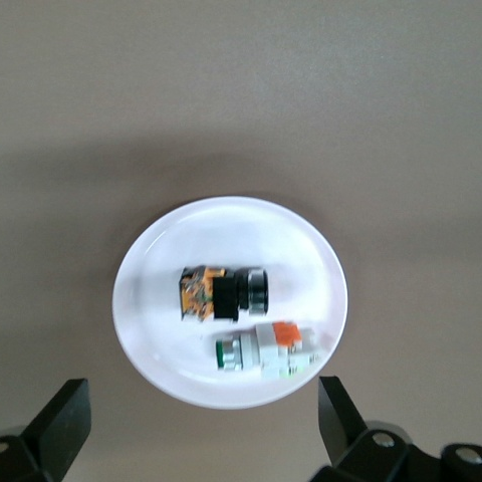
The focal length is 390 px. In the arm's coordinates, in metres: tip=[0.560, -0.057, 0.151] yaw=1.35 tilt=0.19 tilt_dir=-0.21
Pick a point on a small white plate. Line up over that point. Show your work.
Small white plate: at (238, 232)
Where the gripper would land: (213, 259)
Error right in the image ~ 0.020 m
Error up in the image ~ 0.023 m
Image right, in the arm's axes = (cos(yaw), sin(yaw)) = (cos(1.35), sin(1.35)) = (0.219, 0.976)
Image up, in the arm's axes = (-sin(yaw), cos(yaw)) = (-0.976, 0.219)
Move = error right * image right + error up * image up = 0.020 * (0.219, 0.976) + 0.023 * (-0.976, 0.219) = (-0.018, 0.025) m
New position = tip + move = (0.560, -0.057) + (-0.018, 0.025) = (0.542, -0.032) m
Length of the move = sqrt((-0.018)**2 + 0.025**2) = 0.031 m
Lined up before the move (within 0.02 m)? 0.031 >= 0.02, so no
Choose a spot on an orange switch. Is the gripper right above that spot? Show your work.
Orange switch: at (221, 292)
Where the gripper would land: (213, 259)
Error right in the image ~ 0.007 m
Error up in the image ~ -0.016 m
Image right, in the arm's axes = (cos(yaw), sin(yaw)) = (cos(1.35), sin(1.35)) = (0.219, 0.976)
Image up, in the arm's axes = (-sin(yaw), cos(yaw)) = (-0.976, 0.219)
Move = error right * image right + error up * image up = 0.007 * (0.219, 0.976) + (-0.016) * (-0.976, 0.219) = (0.017, 0.003) m
New position = tip + move = (0.560, -0.057) + (0.017, 0.003) = (0.577, -0.054) m
Length of the move = sqrt(0.017**2 + 0.003**2) = 0.017 m
Lined up (within 0.02 m)? 0.017 < 0.02, so yes
